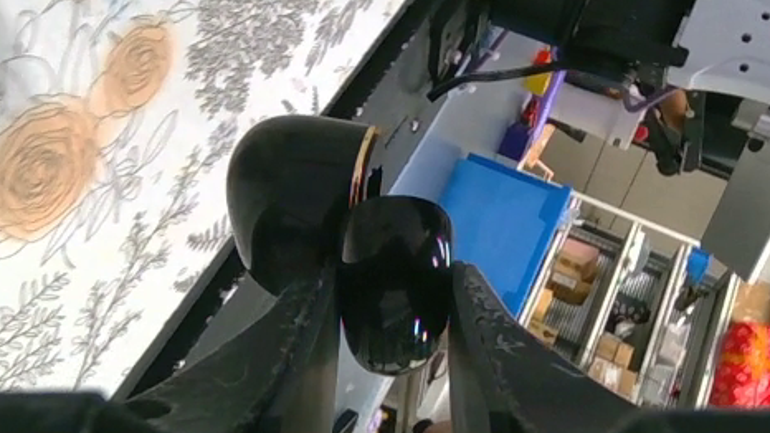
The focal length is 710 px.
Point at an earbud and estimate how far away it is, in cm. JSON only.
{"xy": [395, 247], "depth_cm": 12.6}
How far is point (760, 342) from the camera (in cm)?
394.0
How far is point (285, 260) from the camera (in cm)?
14.0
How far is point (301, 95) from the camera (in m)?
0.32
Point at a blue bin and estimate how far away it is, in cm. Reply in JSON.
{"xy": [503, 205], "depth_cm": 68.3}
